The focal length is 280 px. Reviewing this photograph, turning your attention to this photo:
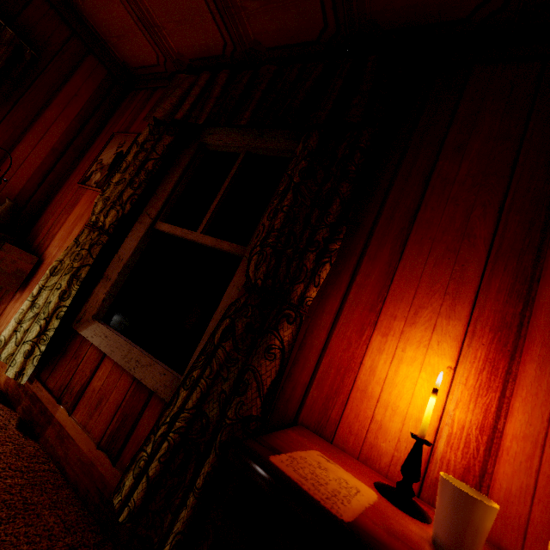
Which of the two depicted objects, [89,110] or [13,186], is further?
[89,110]

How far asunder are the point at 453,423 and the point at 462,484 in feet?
0.95

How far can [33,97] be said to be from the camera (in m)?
2.43

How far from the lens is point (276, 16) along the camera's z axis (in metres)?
1.78

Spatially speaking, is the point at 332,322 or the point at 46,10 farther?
the point at 46,10

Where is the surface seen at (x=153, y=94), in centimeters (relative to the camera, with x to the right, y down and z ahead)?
(-120, -178, 271)

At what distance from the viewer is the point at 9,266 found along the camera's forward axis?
7.27 feet

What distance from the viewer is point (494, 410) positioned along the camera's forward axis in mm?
897

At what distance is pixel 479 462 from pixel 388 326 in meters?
0.49

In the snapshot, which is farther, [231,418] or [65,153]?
[65,153]

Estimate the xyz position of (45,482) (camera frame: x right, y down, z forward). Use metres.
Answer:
(-1.11, 1.01, 1.33)

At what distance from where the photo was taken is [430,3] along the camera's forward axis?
140 centimetres

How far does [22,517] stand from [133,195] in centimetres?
173

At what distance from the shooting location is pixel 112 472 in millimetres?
1320

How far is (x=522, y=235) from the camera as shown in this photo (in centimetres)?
106

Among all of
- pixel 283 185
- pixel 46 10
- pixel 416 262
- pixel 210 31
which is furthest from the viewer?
pixel 46 10

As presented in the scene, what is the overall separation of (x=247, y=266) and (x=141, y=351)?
2.62 feet

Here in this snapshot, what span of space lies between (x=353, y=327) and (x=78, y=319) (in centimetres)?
171

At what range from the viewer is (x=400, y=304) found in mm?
1126

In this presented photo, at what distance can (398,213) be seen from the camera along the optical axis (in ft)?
4.21

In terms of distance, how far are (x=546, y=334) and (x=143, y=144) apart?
8.28 ft

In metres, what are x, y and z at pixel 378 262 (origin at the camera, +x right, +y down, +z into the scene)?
(0.46, -0.06, 1.23)

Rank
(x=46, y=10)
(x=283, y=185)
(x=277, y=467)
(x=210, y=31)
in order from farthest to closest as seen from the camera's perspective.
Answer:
(x=46, y=10)
(x=210, y=31)
(x=283, y=185)
(x=277, y=467)
